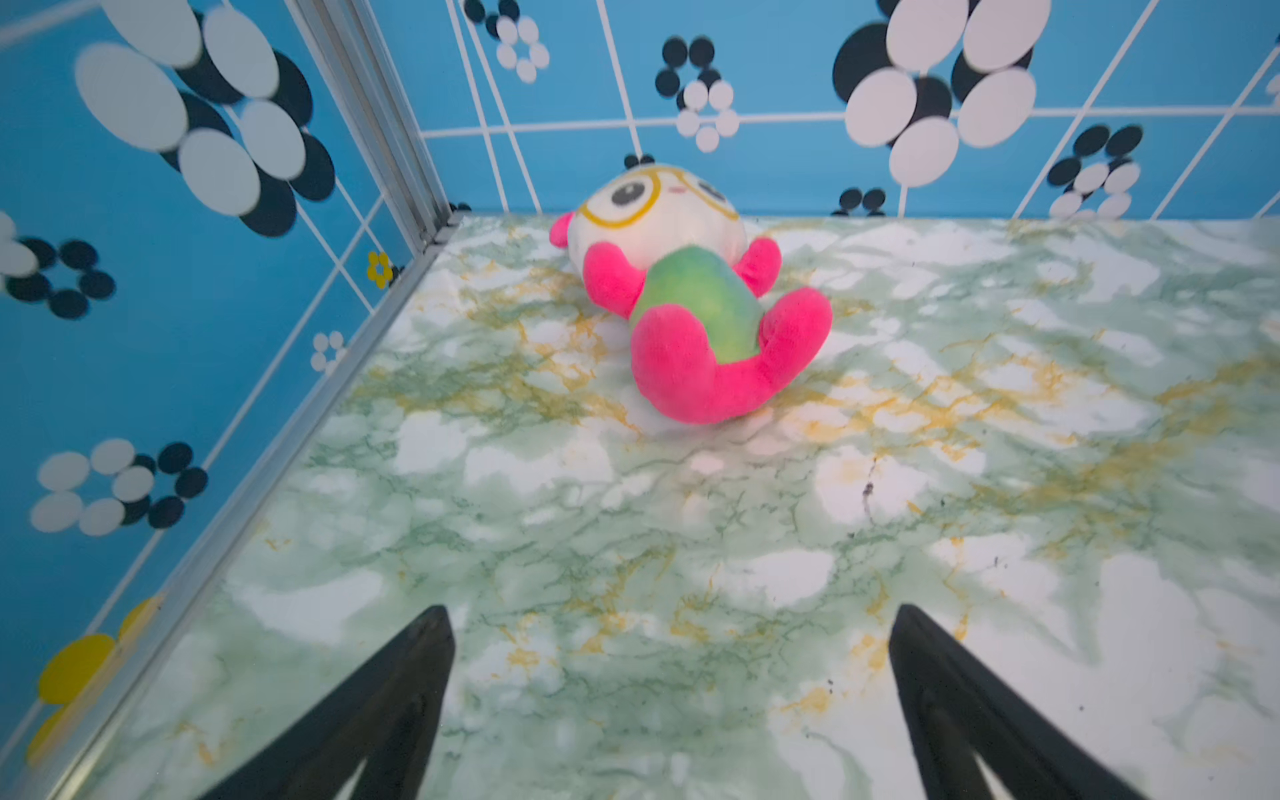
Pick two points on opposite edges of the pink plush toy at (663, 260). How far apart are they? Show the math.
Physical span ≈ 16.0 cm
Opposite edges: (604, 187), (773, 395)
Apparent span = √((773 − 604)² + (395 − 187)²) = 268 px
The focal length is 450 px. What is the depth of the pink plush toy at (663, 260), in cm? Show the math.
Distance = focal length × physical span / apparent span = 450 × 16.0 / 268 = 26.9 cm
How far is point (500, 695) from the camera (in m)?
0.18
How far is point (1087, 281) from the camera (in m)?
0.33
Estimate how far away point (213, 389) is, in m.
0.28
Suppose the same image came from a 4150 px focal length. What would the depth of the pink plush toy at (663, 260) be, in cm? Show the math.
Distance = focal length × physical span / apparent span = 4150 × 16.0 / 268 = 247.8 cm
